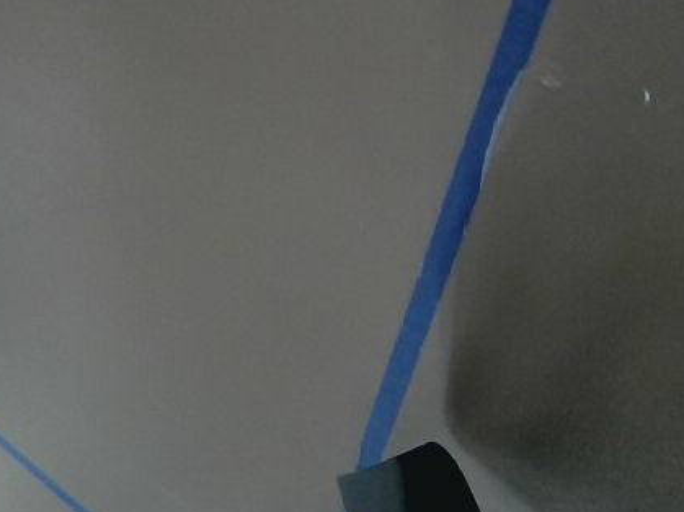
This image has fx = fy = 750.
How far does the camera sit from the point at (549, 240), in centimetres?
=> 20.6
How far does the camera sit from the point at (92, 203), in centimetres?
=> 30.6
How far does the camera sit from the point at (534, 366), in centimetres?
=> 22.7
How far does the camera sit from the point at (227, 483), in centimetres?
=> 33.7
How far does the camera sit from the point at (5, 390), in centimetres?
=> 41.5
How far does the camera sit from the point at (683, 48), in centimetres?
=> 16.9
